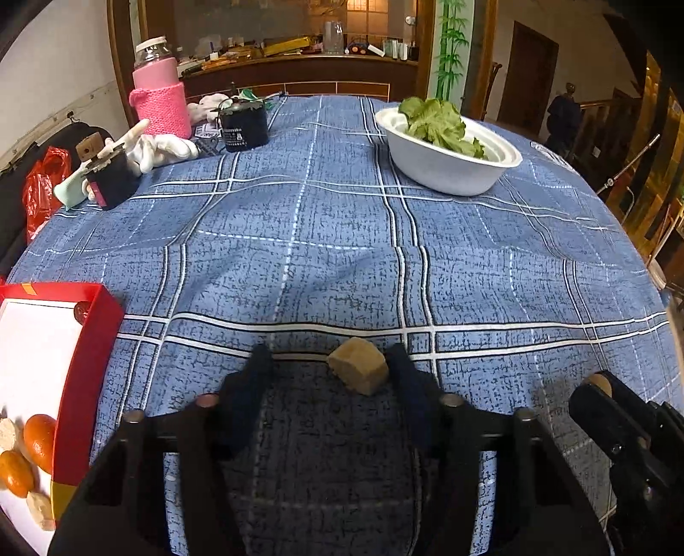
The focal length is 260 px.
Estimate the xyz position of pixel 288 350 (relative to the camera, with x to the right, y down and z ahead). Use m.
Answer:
(-0.020, 0.034, 0.124)

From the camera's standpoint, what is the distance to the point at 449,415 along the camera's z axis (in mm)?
66

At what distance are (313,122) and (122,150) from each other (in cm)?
25.0

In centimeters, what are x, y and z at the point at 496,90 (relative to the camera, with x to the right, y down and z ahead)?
(268.5, -305.6, 276.3)

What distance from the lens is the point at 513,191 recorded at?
0.237 m

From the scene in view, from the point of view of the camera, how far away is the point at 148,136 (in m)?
0.220

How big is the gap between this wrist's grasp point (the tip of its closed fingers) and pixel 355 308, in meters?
0.026

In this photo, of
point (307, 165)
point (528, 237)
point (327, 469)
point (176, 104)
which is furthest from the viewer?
point (176, 104)

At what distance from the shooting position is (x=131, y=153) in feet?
0.707

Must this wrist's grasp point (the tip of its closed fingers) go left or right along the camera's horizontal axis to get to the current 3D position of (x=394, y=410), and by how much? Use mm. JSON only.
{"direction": "right", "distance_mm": 30}

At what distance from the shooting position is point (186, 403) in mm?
103

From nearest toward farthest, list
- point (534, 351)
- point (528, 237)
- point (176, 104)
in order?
point (534, 351), point (528, 237), point (176, 104)

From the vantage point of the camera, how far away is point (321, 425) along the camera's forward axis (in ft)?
0.339

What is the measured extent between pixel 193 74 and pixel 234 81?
20.6cm

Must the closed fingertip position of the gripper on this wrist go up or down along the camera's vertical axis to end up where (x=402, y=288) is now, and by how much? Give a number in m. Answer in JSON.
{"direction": "up", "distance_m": 0.030}

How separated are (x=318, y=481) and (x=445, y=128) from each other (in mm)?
267

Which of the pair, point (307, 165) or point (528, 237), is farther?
point (307, 165)

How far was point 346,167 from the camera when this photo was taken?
0.238 meters

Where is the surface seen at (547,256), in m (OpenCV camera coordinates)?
(0.187, -0.020, 0.168)

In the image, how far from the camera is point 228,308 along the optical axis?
13.6 centimetres

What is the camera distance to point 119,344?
0.400 feet

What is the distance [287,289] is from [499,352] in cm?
12.6

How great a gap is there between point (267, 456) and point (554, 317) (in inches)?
7.70

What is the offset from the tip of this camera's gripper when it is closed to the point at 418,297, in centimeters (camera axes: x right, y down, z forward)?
(5.1, -2.5, 1.3)

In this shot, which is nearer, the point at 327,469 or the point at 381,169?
the point at 327,469

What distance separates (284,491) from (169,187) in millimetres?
271

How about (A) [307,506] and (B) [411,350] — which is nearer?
(A) [307,506]
